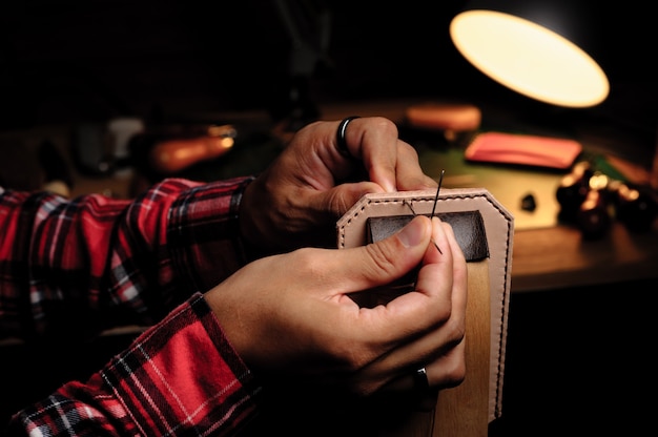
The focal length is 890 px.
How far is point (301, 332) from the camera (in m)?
0.417
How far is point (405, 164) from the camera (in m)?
0.522
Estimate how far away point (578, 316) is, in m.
0.721
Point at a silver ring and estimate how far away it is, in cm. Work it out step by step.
Location: (342, 137)
Edges: (342, 154), (348, 117)
Size in pixels = sqrt((348 - 342)**2 + (154 - 117)**2) = 37 px
Actual size ~ 2.4 cm
Depth = focal length * actual size / size in pixels = 890 * 2.4 / 37 = 57.7 cm
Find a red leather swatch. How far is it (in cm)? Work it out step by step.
Location: (523, 149)
Edges: (467, 147), (579, 152)
Size in pixels = sqrt((579 - 467)**2 + (152 - 147)**2) = 112 px
Actual size ~ 10.5 cm
Depth = focal length * actual size / size in pixels = 890 * 10.5 / 112 = 83.4 cm
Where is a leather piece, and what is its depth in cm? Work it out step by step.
Location: (494, 262)
Edges: (402, 192), (500, 415)
Size in pixels = sqrt((500 - 402)**2 + (415 - 192)**2) = 244 px
Actual size ~ 11.8 cm
Depth = focal length * actual size / size in pixels = 890 * 11.8 / 244 = 43.0 cm
